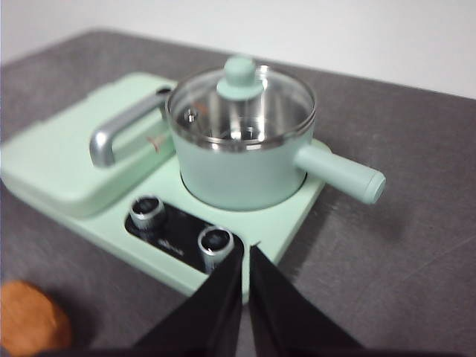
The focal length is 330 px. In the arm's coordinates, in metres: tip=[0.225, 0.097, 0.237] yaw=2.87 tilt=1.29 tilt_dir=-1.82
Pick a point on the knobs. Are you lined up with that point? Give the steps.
Knobs: at (216, 241)
Spot straight below the gripper: below the picture
Error right in the picture ≈ -0.036 m
Error up in the picture ≈ 0.126 m
Picture right, in the arm's axes = (cos(yaw), sin(yaw)) = (cos(2.87), sin(2.87)) = (-0.963, 0.268)
Picture up, in the arm's axes = (-sin(yaw), cos(yaw)) = (-0.268, -0.963)
Move = error right × picture right + error up × picture up = -0.036 × (-0.963, 0.268) + 0.126 × (-0.268, -0.963) = (0.001, -0.131) m
Goal = tip + move = (0.225, 0.097) + (0.001, -0.131) = (0.226, -0.034) m
Length of the move = √(0.001² + (-0.131)²) = 0.131 m
Lined up (within 0.02 m)? 0.131 ≥ 0.02, so no
